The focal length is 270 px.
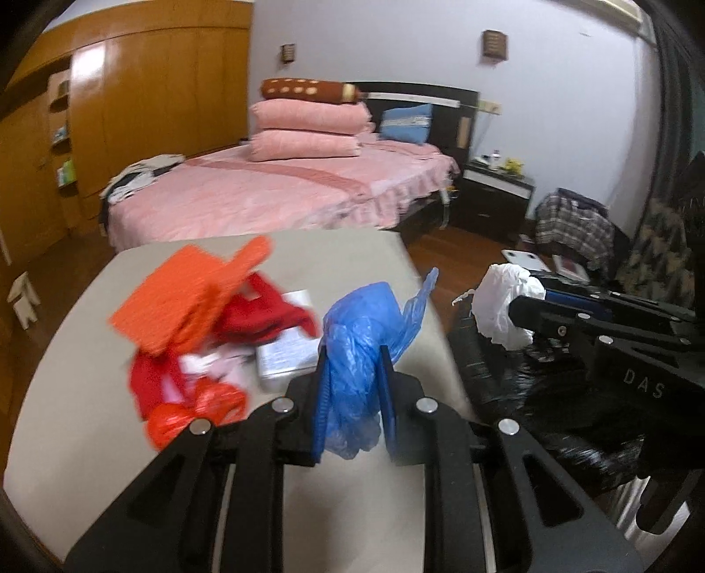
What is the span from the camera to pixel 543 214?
1.47m

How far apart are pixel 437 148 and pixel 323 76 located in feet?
4.73

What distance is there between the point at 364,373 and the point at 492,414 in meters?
0.16

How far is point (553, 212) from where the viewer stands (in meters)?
1.39

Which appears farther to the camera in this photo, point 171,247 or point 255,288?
point 171,247

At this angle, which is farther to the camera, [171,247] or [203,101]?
[203,101]

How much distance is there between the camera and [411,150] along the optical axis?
161.5cm

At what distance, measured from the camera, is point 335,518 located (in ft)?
0.45

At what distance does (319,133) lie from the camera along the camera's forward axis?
4.080ft

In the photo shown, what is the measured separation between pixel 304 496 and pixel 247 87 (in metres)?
3.95

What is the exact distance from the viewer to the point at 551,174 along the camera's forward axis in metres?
1.47

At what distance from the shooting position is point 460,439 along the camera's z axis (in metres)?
0.06

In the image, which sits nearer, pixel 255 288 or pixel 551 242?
pixel 255 288

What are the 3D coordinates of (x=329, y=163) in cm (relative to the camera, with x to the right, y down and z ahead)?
(-12.0, -60.7, 120.1)

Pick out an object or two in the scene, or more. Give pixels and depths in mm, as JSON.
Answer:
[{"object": "counter", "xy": [365, 260], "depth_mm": 411}, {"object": "red plastic bag", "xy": [198, 407], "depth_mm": 166}, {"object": "crumpled blue plastic bag", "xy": [357, 348], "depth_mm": 116}, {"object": "black-lined bin", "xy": [529, 397], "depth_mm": 360}]

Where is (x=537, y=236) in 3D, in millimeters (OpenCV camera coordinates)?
(1262, -370, 1535)

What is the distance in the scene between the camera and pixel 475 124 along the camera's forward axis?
164.0 centimetres

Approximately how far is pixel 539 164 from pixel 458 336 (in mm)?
2000
